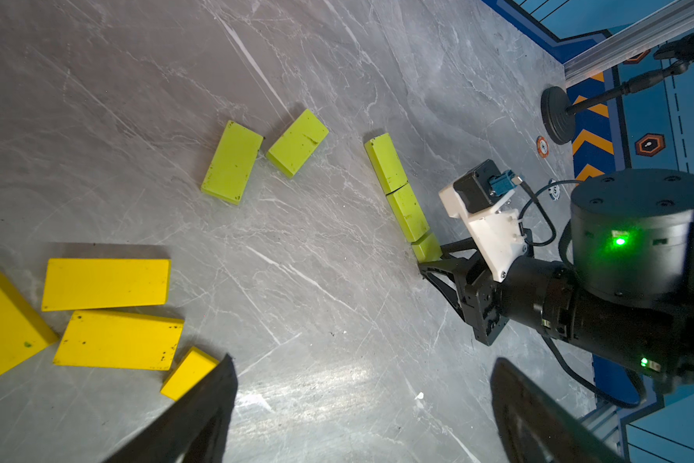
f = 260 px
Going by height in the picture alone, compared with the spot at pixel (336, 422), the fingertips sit higher.
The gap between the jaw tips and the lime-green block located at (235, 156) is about 19.4 cm.
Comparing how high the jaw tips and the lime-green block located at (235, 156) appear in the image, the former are lower.
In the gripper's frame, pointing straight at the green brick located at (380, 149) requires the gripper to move up.
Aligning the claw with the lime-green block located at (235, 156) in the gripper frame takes 10.9 cm to the left and 3.7 cm up.
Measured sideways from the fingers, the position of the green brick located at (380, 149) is 1.7 cm to the right.
